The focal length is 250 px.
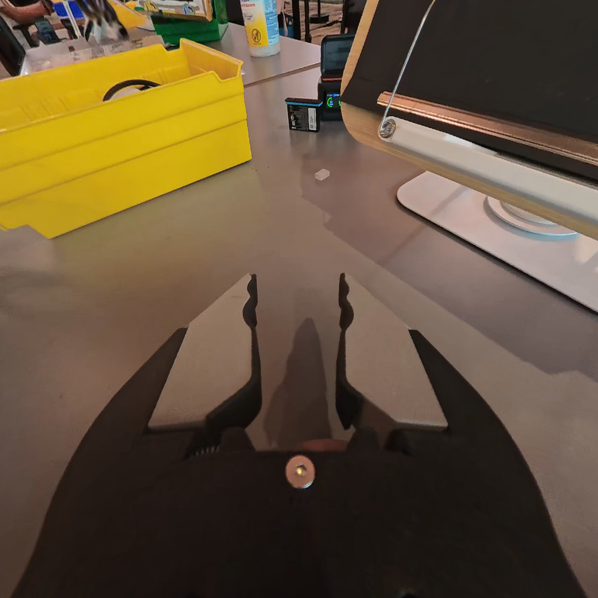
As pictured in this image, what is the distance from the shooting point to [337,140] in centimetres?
37.2

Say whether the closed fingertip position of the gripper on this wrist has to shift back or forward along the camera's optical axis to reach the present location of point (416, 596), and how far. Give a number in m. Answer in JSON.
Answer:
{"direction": "back", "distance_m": 0.116}

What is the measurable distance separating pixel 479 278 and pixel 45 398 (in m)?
0.347

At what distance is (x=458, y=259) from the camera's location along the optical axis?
224mm

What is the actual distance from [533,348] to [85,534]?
0.780ft

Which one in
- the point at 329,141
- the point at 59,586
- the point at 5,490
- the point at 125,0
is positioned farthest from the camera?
the point at 125,0

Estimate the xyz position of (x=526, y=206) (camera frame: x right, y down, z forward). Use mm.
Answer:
(133, -54, 147)

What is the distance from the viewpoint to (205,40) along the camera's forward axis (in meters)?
0.824

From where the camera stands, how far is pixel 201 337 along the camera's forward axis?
0.089 metres

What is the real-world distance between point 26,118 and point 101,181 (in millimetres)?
203

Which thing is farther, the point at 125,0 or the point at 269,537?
the point at 125,0

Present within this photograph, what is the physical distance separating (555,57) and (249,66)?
2.357 ft

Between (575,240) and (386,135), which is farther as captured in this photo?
(575,240)

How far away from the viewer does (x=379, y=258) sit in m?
0.232

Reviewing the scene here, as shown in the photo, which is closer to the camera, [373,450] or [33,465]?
[373,450]

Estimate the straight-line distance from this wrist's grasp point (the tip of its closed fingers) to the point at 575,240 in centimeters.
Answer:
25.4

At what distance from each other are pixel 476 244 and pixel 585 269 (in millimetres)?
78

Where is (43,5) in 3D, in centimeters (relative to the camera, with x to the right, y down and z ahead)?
(-205.7, -235.7, 201.7)

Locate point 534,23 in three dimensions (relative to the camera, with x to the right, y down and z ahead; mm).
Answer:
(125, -145, 132)

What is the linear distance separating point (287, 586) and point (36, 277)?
1.145 feet

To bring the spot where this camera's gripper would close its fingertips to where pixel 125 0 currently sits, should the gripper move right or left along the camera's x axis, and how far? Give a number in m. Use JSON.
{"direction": "left", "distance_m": 0.971}

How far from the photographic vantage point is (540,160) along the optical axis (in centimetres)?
13.8

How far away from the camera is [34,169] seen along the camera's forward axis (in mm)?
235

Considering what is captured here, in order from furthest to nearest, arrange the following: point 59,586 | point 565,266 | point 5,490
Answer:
point 565,266 > point 5,490 > point 59,586

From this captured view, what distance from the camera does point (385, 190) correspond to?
0.956 ft

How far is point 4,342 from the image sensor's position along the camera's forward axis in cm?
21.2

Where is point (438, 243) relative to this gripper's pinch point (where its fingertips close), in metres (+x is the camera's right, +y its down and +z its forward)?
(0.132, -0.039, 0.085)
